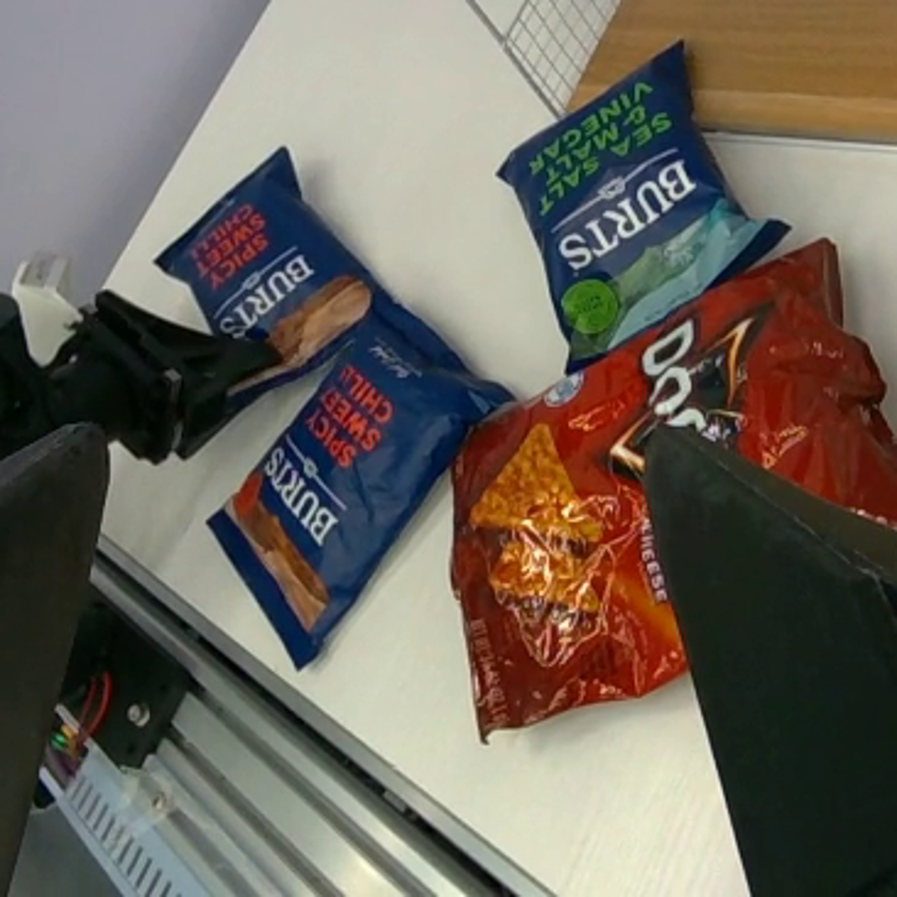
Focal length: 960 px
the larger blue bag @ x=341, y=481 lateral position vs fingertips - left 2.0 cm
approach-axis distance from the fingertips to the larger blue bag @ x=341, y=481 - 19.9 cm
